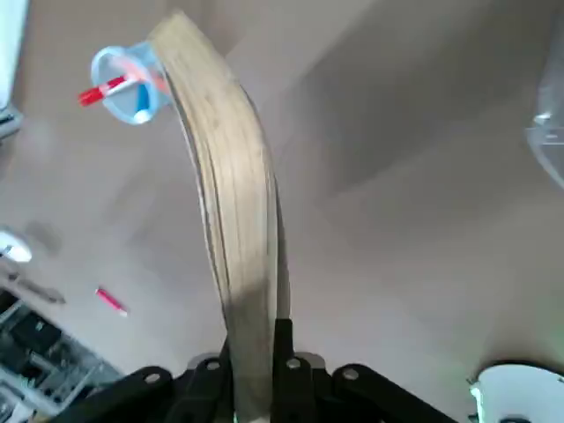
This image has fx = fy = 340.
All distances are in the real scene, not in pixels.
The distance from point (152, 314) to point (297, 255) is 653 millimeters.
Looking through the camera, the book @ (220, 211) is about 110 millimeters away.
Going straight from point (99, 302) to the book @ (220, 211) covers 1281 millimeters.
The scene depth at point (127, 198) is 725 millimeters.
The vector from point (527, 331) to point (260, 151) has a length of 600 millimeters.
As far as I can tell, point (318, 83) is 416 millimeters from the camera.
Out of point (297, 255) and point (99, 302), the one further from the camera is point (99, 302).
